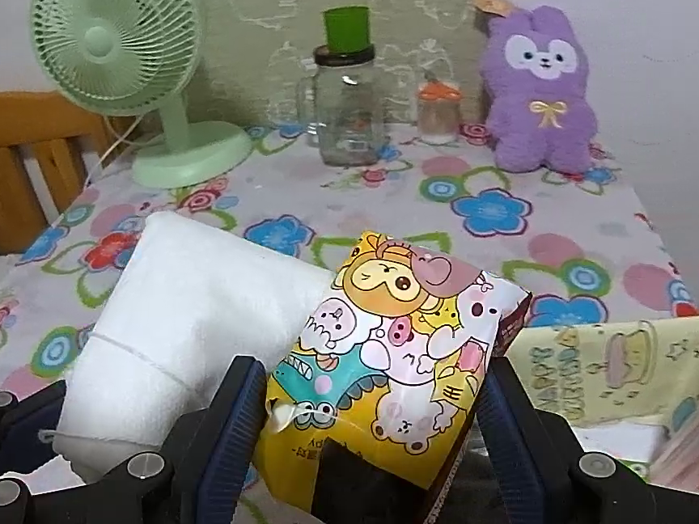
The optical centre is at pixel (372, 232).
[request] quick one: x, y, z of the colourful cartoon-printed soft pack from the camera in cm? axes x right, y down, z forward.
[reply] [0.1, 3.4, 11.0]
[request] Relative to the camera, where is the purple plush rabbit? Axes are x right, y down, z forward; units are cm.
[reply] [19.3, -21.7, 53.7]
